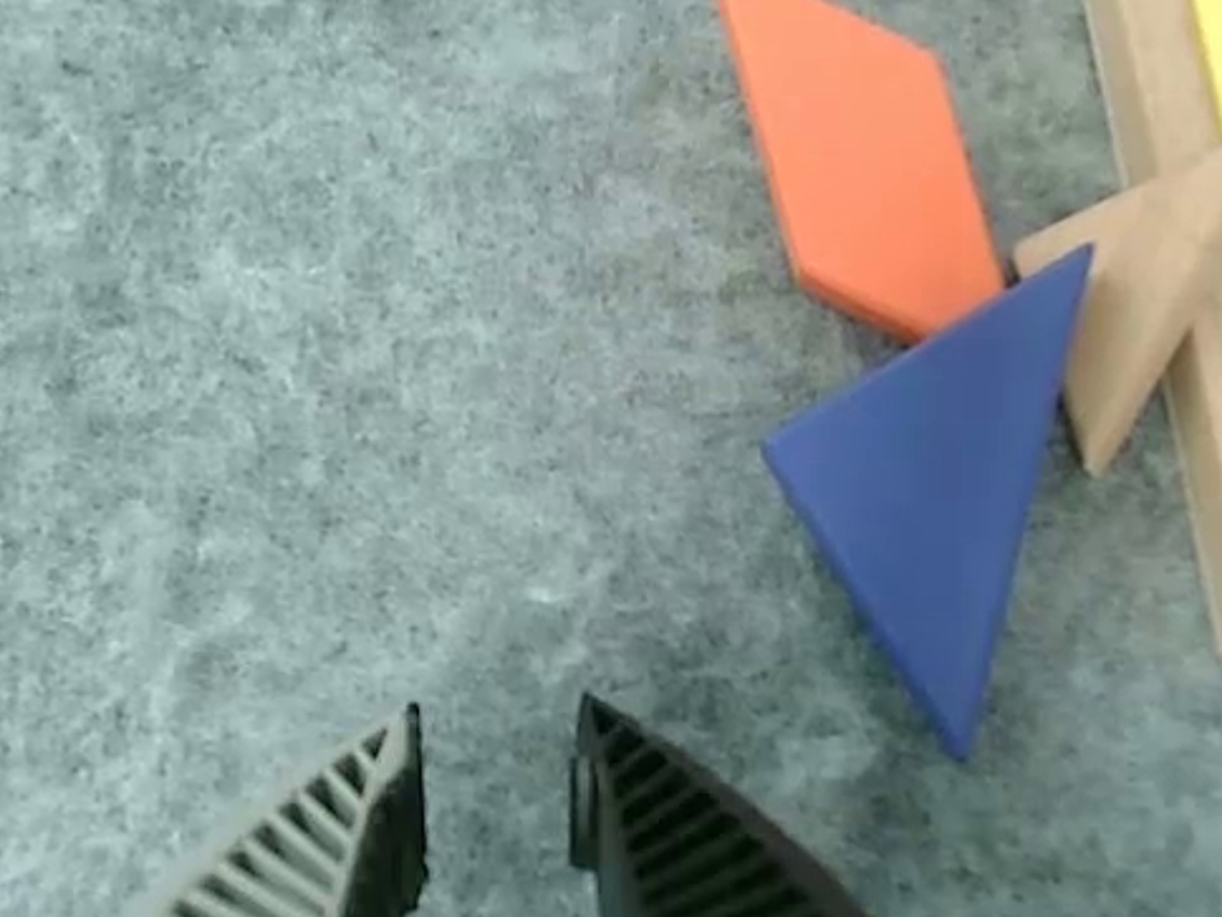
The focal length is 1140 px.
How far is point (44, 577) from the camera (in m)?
0.159
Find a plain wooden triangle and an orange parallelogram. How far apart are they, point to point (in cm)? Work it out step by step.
Plain wooden triangle: at (1150, 276), depth ≈ 14.6 cm
Orange parallelogram: at (857, 140), depth ≈ 15.6 cm
Gap across the image ≈ 4.1 cm
Depth gap = 15.6 - 14.6 = 1.0 cm
Distance = √(gap across the image² + depth gap²) = √(4.1² + 1.0²) = 4.2 cm
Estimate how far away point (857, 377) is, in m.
0.160
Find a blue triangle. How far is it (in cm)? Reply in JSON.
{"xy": [937, 478], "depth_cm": 14.3}
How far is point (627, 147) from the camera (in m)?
0.170
